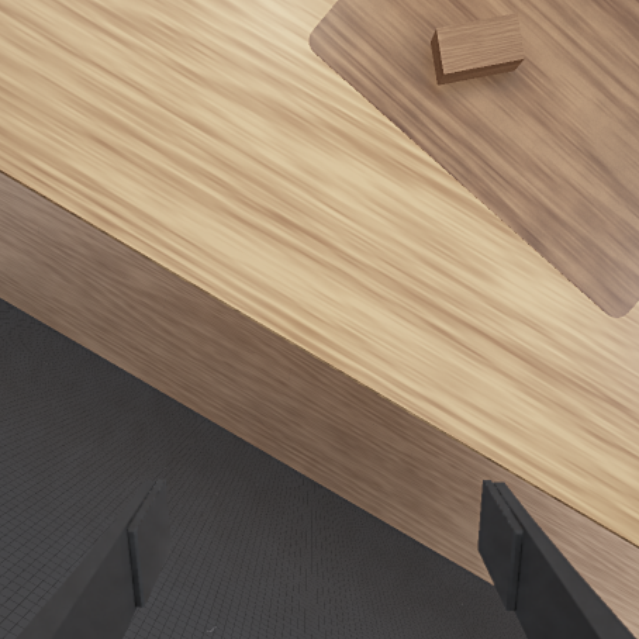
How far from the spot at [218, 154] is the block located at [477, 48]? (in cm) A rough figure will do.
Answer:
Around 20 cm.
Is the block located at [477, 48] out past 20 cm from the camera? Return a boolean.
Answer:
true
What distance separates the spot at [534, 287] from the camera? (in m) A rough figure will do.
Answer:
0.41 m.
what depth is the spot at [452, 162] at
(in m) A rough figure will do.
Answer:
0.41 m from the camera.
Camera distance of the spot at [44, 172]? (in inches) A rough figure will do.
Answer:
The spot at [44, 172] sits about 16 in away.
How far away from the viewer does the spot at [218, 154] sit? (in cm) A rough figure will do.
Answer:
That's 40 cm.
